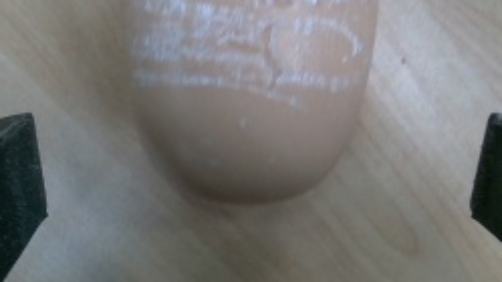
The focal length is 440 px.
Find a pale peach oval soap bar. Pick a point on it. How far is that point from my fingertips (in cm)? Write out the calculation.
Where the fingertips would meet: pixel (267, 148), depth ≈ 11.2 cm
Pale peach oval soap bar: pixel (257, 37), depth ≈ 9.1 cm
Forward = object depth - fingertip depth = 9.1 - 11.2 = -2.1 cm
Right of the fingertips ≈ -0.4 cm
Down from the fingertips ≈ -2.5 cm
Total distance = √(forward² + right² + down²) = √((-2.1)² + (-0.4)² + (-2.5)²) = 3.3 cm
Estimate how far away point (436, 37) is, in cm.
12.0
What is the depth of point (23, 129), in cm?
8.1
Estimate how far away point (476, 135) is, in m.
0.125
